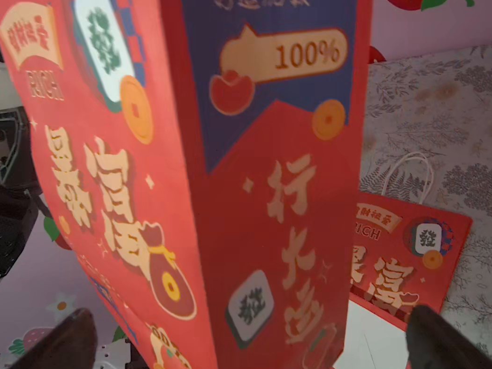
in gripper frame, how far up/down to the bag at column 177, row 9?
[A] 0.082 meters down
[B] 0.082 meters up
B
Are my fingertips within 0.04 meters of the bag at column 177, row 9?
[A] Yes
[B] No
B
